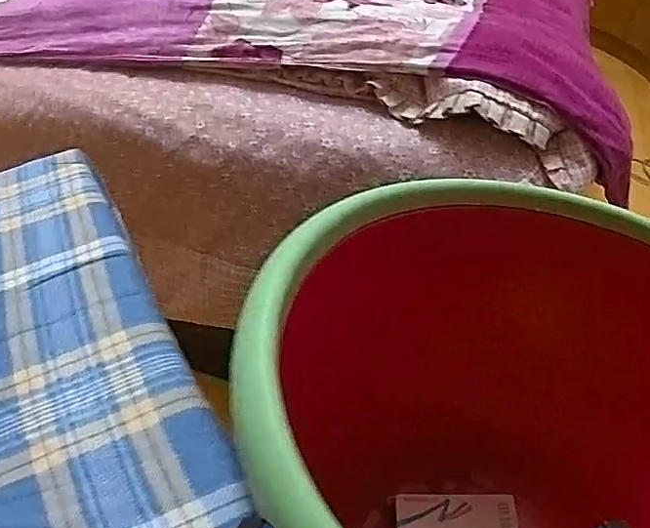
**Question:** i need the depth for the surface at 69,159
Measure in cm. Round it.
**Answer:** about 35 cm

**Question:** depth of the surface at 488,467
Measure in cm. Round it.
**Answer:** about 40 cm

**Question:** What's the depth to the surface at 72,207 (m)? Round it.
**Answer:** about 0.31 m

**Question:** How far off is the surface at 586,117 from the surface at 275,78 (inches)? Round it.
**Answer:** about 13 in

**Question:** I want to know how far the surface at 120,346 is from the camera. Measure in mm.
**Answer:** about 234 mm

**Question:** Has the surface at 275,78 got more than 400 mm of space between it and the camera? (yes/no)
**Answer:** yes

